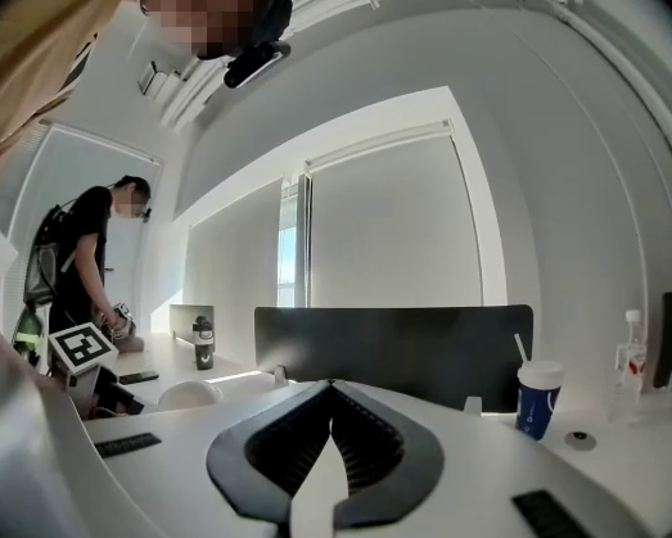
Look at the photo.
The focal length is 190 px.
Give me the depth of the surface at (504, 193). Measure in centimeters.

Estimated at 40.5 centimeters.

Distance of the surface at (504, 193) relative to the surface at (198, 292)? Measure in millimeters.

1813 millimeters or so.

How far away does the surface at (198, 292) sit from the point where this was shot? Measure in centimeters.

Around 132.1 centimeters.

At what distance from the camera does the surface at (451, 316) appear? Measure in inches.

14.6 inches or so.

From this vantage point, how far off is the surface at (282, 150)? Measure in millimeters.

The camera is 881 millimeters from the surface at (282, 150).

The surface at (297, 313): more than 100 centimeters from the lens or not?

No.

